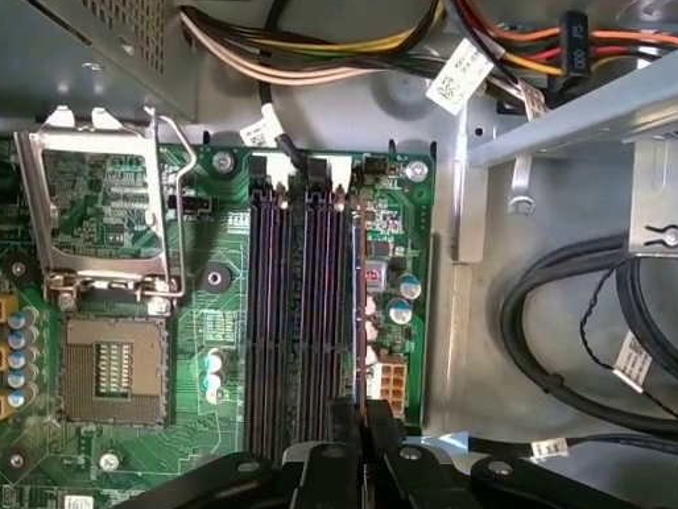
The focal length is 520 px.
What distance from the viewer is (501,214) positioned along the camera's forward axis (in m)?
0.212

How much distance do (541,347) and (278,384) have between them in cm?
10.9

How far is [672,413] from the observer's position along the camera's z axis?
0.200 metres

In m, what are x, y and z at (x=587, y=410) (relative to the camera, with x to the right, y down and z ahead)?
(0.096, 0.060, 0.202)

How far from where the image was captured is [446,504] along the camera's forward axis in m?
0.090

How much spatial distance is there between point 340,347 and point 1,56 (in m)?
0.135

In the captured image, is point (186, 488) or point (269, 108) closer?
point (186, 488)

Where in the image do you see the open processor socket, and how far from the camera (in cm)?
(110, 373), 19.6 cm

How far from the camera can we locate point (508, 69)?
0.163 m

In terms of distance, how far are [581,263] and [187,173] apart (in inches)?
5.98

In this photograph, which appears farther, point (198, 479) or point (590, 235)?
point (590, 235)

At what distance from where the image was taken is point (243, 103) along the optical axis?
0.201 metres

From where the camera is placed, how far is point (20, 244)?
0.193 meters

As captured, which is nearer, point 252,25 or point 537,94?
point 537,94

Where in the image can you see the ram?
(356, 314)

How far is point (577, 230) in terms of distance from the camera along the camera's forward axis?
212mm

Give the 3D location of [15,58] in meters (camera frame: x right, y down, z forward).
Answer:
(-0.077, -0.046, 0.120)

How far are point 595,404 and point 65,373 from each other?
203 millimetres

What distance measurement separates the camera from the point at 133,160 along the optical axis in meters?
0.191
